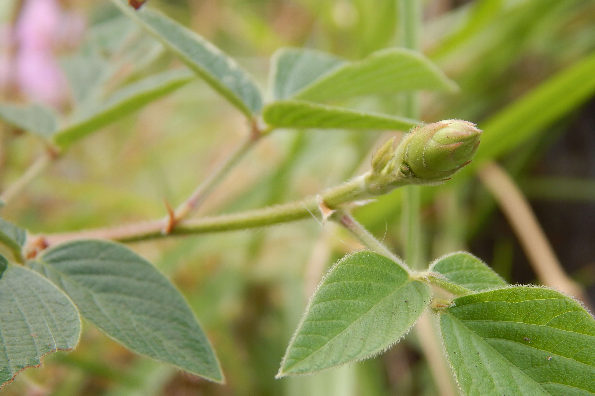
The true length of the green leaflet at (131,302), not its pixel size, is 2.6 cm.
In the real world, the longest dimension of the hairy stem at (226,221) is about 4.2 cm.
